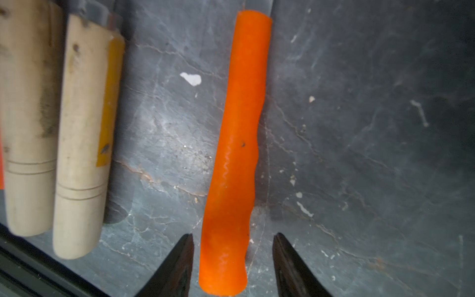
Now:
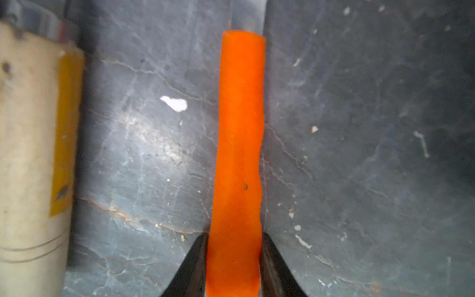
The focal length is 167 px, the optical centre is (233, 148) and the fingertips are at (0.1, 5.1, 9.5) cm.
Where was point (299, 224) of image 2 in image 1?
[300, 192]
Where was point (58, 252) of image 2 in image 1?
[99, 199]
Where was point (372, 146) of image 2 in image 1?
[369, 115]
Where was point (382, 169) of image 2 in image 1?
[380, 138]
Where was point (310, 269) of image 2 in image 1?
[312, 238]
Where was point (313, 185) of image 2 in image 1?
[312, 153]
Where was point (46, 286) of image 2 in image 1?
[90, 225]
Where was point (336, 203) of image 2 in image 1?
[336, 171]
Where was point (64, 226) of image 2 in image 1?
[105, 178]
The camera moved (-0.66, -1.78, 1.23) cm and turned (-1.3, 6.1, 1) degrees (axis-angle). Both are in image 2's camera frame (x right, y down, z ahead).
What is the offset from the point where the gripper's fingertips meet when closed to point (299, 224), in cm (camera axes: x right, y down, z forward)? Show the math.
In image 1: (300, 192)
Lens distortion: small
Corrected for the turn = (300, 192) rotated by (1.3, -6.1, -1) degrees = (281, 186)
Shift in y = 186 - 224 = -38 px
Pixels from centre = 186 - 148 = 38 px
Depth = (focal length * move down - pixels from centre * move ahead) / shift = (167 * (-1.78) - 38 * 1.23) / (-38) = (-297.26 - 46.74) / (-38) = -344 / (-38) = 9.1 cm
Right of the camera ≈ 3.6 cm
Down from the camera ≈ 3.9 cm
Offset = (right, down, depth) - fingertips = (3.6, 3.9, 9.1) - (0.1, 5.1, 9.5) = (3.5, -1.2, -0.4) cm
Between the fingers? maybe
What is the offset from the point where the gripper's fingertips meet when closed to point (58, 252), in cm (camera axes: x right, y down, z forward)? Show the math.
In image 1: (99, 199)
Lens distortion: small
Corrected for the turn = (99, 199) rotated by (1.3, -6.1, -1) degrees = (69, 202)
Shift in y = 202 - 252 = -50 px
Pixels from centre = 202 - 148 = 54 px
Depth = (focal length * move down - pixels from centre * move ahead) / shift = (167 * (-1.78) - 54 * 1.23) / (-50) = (-297.26 - 66.42) / (-50) = -363.68 / (-50) = 7.3 cm
Right of the camera ≈ -7.7 cm
Down from the camera ≈ 4.3 cm
Offset = (right, down, depth) - fingertips = (-7.7, 4.3, 7.3) - (0.1, 5.1, 9.5) = (-7.8, -0.8, -2.2) cm
Between the fingers? no
